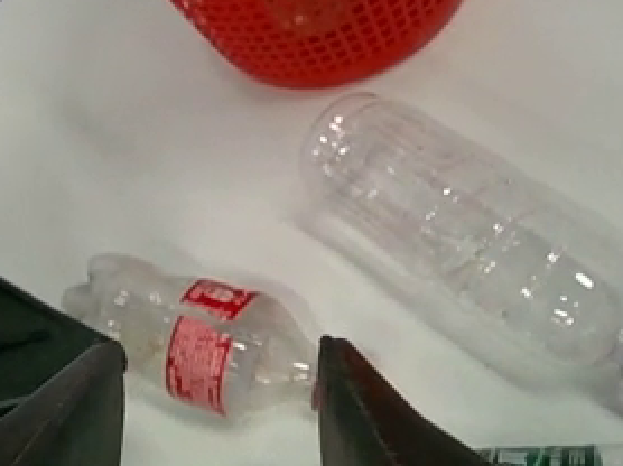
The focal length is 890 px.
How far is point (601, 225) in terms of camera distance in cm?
43.6

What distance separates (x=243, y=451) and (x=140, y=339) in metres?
0.076

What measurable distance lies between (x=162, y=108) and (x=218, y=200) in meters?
0.093

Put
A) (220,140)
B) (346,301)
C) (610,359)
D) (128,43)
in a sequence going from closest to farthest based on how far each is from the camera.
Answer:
(610,359) < (346,301) < (220,140) < (128,43)

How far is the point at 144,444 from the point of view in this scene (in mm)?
459

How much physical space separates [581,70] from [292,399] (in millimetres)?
232

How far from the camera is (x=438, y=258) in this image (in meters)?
0.448

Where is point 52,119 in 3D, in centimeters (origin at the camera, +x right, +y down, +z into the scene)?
(-18.2, -7.9, 61.3)

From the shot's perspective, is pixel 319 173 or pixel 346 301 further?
pixel 319 173

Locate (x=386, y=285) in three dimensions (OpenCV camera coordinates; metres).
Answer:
(0.038, 0.027, 0.458)

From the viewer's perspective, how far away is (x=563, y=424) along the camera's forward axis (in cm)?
39.5

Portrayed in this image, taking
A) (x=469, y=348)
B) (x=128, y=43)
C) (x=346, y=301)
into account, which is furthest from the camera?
(x=128, y=43)

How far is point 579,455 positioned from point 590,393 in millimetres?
67

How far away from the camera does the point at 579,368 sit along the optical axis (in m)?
0.405

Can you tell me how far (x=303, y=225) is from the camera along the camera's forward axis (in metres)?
0.495

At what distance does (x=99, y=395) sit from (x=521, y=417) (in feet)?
1.024

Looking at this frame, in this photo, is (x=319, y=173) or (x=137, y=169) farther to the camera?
(x=137, y=169)

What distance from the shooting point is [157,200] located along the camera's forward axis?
54.1 cm

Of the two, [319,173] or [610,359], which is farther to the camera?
[319,173]

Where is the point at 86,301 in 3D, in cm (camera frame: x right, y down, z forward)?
(-11.9, 3.6, 46.1)

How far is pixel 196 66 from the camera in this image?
1.929 feet

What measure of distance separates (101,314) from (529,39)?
27.9 cm

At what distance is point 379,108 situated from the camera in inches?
18.18
